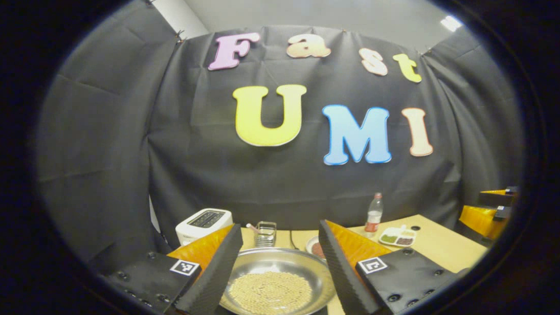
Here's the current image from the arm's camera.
How far into the scene is the spot at 141,145, counting from the camera?
Answer:
roughly 25.3 inches
From the camera's point of view, is the spot at 277,196 more than 20 inches away?
Answer:
yes
Distance of the spot at 164,95 from the lens?
Answer:
roughly 29.7 inches
I want to know how far the spot at 227,172 is from the camera.
Answer:
roughly 29.4 inches
Is the spot at 166,196 more than 20 inches from where the picture was taken?
Answer:
yes
Estimate the distance between the camera and the spot at 349,68.
Answer:
roughly 29.3 inches
